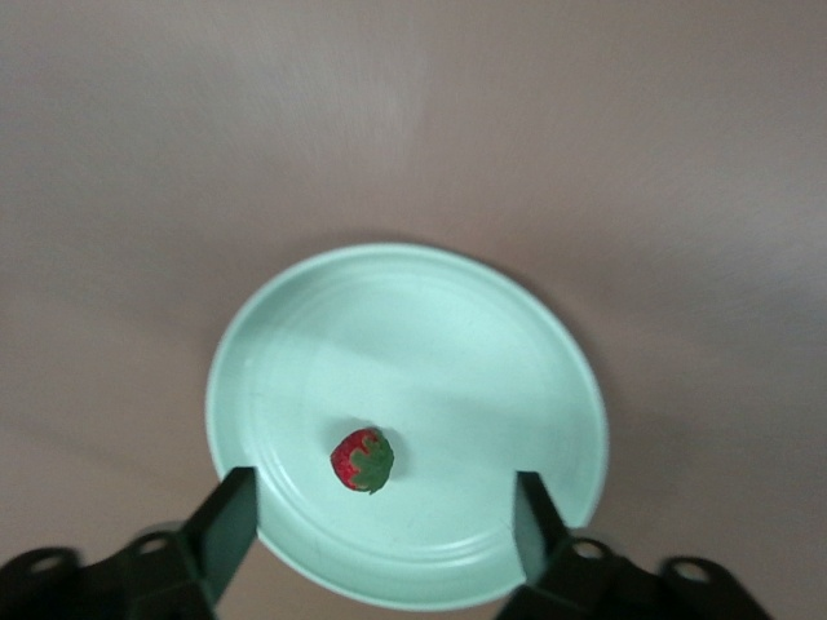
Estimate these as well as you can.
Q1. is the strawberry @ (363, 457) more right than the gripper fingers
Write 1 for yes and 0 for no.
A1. 0

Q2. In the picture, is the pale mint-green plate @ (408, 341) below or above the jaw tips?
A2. Above.

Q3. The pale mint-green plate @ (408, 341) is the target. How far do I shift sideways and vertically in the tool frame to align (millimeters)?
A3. 6mm right / 41mm up.

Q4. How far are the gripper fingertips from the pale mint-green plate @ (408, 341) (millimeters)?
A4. ~102mm.

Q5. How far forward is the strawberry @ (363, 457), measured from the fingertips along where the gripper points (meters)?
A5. ~0.082m.

